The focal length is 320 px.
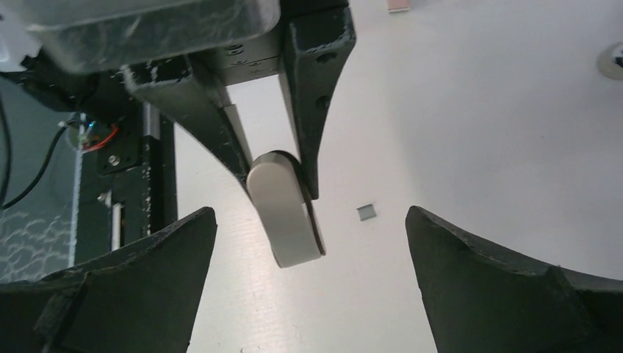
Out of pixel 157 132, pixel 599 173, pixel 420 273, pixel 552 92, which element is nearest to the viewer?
pixel 420 273

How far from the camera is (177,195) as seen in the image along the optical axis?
15.86 inches

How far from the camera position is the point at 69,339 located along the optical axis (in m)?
0.060

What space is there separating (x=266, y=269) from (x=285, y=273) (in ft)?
0.074

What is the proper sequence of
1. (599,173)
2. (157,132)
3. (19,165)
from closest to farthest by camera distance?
(599,173) → (157,132) → (19,165)

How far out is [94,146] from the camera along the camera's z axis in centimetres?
44.8

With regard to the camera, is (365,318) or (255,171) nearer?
(255,171)

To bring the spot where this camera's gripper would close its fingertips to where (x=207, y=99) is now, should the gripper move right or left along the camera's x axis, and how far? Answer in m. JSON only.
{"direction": "left", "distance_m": 0.038}

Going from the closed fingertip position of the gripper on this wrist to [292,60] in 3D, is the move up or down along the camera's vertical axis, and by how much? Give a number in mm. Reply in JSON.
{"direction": "up", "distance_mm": 60}

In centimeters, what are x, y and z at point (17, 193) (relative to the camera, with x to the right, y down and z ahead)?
(-45.4, 2.5, 47.9)

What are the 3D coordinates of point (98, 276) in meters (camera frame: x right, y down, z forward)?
(-0.049, 0.023, 0.071)

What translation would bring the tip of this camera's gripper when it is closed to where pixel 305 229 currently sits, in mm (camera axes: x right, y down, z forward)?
(-3, 10, 13)

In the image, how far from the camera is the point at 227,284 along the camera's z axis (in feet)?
1.147

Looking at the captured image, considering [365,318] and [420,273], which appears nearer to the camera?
[420,273]

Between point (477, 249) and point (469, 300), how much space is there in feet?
0.048

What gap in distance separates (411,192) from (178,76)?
268mm

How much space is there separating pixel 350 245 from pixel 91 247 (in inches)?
13.47

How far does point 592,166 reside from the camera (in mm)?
284

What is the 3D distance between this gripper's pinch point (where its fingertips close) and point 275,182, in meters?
0.022

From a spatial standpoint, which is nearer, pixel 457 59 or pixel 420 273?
pixel 420 273

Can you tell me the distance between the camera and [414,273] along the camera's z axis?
0.301 metres

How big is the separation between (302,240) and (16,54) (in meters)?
0.350

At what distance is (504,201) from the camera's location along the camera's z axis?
0.971ft

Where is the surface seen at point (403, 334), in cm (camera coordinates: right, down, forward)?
(8.2, 14.5, 28.8)

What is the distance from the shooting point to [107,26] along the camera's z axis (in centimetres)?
5.2

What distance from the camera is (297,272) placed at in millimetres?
332

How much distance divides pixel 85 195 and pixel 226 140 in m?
0.408
